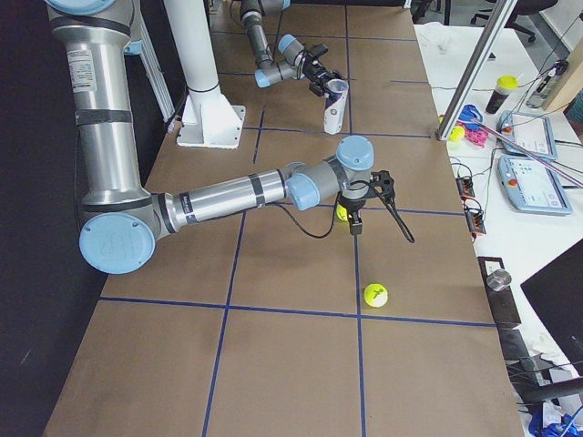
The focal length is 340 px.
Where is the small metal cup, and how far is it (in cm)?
(497, 280), 107.4 cm
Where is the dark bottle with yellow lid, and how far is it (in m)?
(505, 84), 1.560 m
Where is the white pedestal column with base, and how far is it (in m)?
(209, 120), 1.372 m
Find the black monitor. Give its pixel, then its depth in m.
(557, 289), 0.878 m
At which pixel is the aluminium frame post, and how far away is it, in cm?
(500, 15), 102.0 cm
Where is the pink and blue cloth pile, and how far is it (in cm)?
(471, 117), 164.9 cm
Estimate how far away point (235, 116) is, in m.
1.438
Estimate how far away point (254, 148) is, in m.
1.404
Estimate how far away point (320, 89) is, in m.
1.260
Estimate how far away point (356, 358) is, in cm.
93.6
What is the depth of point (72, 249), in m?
1.030
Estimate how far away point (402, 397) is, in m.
0.883
